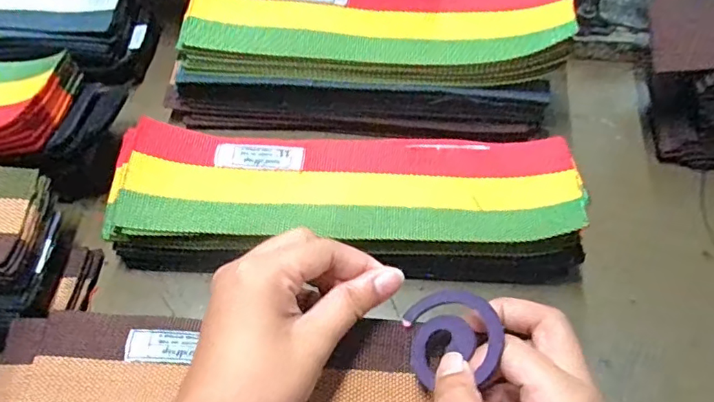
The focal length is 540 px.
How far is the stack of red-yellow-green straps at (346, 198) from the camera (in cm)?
36.7
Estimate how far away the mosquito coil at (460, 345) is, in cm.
25.9
